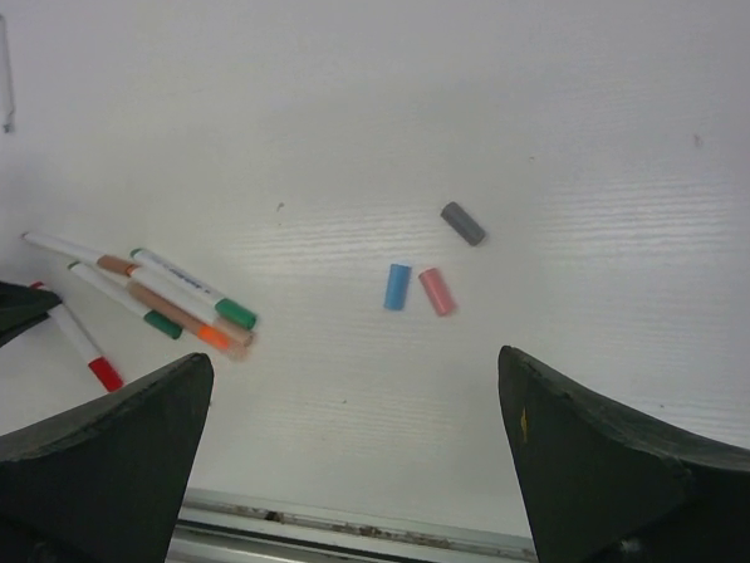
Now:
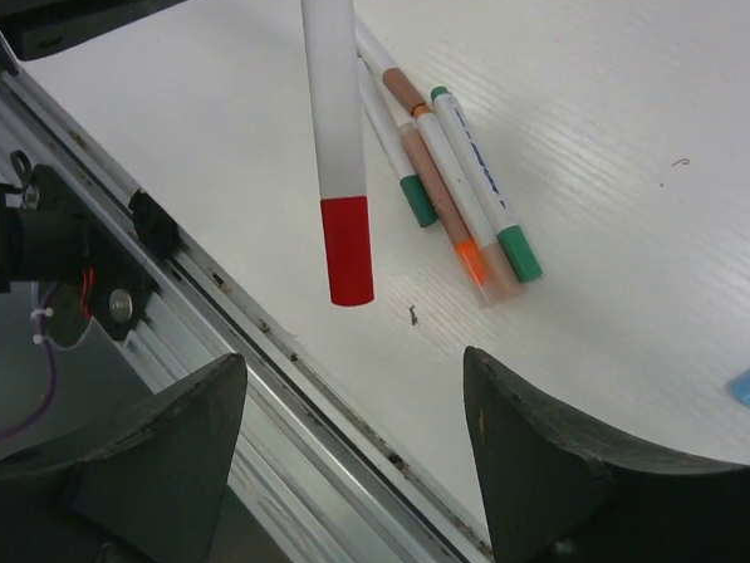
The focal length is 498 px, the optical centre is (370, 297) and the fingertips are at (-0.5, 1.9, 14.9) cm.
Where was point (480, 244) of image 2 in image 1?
[209, 323]
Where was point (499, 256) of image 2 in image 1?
[225, 323]
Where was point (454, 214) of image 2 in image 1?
[185, 317]
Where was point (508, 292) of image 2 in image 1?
[242, 341]
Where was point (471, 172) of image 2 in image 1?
[179, 286]
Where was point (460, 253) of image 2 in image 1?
[203, 337]
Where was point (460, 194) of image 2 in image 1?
[180, 302]
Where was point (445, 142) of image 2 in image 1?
[156, 279]
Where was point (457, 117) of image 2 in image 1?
[153, 260]
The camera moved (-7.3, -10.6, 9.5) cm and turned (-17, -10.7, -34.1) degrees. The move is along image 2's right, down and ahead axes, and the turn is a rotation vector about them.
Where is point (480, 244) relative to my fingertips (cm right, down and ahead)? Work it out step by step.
Same point in image 1: (209, 323)
Lens distortion: small
Corrected for the turn = (209, 323) rotated by (17, 10.7, 34.1) degrees = (353, 113)
Parallax in y = 113 − 244 = -131 px
Pixels from centre = 113 − 297 = -184 px
Depth = (focal length × move down − pixels from centre × move ahead) / parallax = (498 × (-10.6) − (-184) × 9.5) / (-131) = (-5278.8 − (-1748)) / (-131) = -3530.8 / (-131) = 27.0 cm
Right of the camera = (x − centre x) × depth / focal length = (480 − 370) × 27.0 / 498 = 6.0 cm
Down from the camera = (y − centre y) × depth / focal length = (244 − 297) × 27.0 / 498 = -2.9 cm
From the fingertips = (right, down, depth) − fingertips = (6.0, -2.9, 27.0) − (-0.5, 1.9, 14.9) = (6.5, -4.8, 12.1) cm
Between the fingers? no
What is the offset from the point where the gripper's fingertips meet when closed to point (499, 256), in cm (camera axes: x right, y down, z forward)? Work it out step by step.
Same point in image 1: (225, 323)
Lens distortion: small
Corrected for the turn = (225, 323) rotated by (17, 10.7, 34.1) degrees = (366, 121)
Parallax in y = 121 − 256 = -135 px
Pixels from centre = 121 − 297 = -176 px
Depth = (focal length × move down − pixels from centre × move ahead) / parallax = (498 × (-10.6) − (-176) × 9.5) / (-135) = (-5278.8 − (-1672)) / (-135) = -3606.8 / (-135) = 26.7 cm
Right of the camera = (x − centre x) × depth / focal length = (499 − 370) × 26.7 / 498 = 6.9 cm
Down from the camera = (y − centre y) × depth / focal length = (256 − 297) × 26.7 / 498 = -2.2 cm
From the fingertips = (right, down, depth) − fingertips = (6.9, -2.2, 26.7) − (-0.5, 1.9, 14.9) = (7.4, -4.1, 11.8) cm
Between the fingers? no
